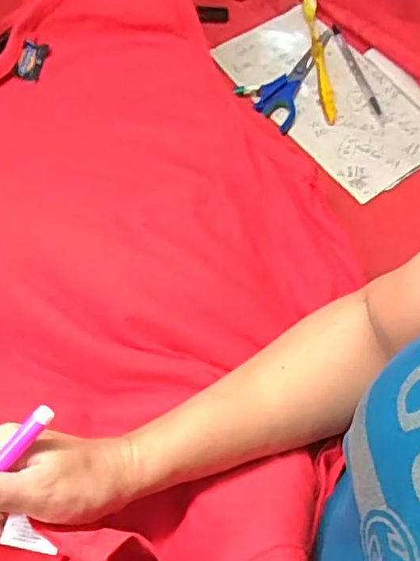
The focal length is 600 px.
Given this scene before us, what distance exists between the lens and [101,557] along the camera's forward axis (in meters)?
0.293

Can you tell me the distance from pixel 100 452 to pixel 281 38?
0.564 meters

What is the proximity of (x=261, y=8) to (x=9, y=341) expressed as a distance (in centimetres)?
51.7

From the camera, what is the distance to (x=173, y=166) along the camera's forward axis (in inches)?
21.70

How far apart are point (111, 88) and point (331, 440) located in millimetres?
401

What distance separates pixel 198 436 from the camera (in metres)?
0.374

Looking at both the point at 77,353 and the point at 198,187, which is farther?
the point at 198,187

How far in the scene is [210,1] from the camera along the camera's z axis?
2.521 ft

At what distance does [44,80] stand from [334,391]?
42.6 centimetres

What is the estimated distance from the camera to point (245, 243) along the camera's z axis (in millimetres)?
524

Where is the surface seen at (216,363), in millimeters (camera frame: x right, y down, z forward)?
(5, 65, 468)

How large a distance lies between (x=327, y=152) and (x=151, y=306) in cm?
28.9

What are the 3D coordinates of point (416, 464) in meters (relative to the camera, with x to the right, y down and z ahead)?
(0.088, 0.078, 0.248)

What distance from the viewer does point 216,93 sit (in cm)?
61.7

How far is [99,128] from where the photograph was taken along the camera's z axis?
0.583 m

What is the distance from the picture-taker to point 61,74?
0.620 metres

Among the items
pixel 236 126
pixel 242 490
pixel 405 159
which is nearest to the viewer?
pixel 242 490

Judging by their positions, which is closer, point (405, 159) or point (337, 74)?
point (405, 159)

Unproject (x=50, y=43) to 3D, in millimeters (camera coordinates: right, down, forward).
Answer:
(-153, -224, 621)

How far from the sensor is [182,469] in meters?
0.369

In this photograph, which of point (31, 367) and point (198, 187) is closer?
point (31, 367)

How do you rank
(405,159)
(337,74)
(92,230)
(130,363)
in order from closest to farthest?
(130,363) → (92,230) → (405,159) → (337,74)

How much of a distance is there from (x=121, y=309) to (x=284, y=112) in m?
0.320
